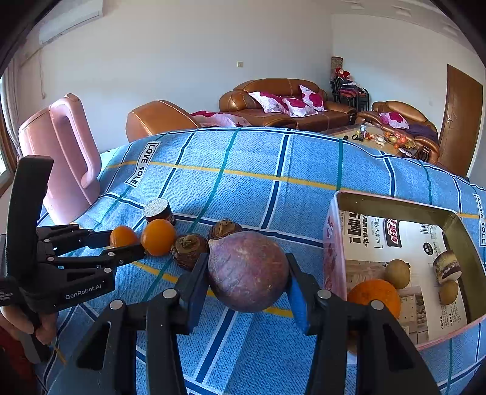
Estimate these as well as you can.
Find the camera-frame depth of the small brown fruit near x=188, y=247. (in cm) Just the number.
15.6
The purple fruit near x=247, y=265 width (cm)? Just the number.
4.3
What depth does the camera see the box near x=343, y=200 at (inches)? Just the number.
6.9
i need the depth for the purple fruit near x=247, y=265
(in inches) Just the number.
3.5
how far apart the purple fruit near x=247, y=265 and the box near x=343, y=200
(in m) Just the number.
0.136
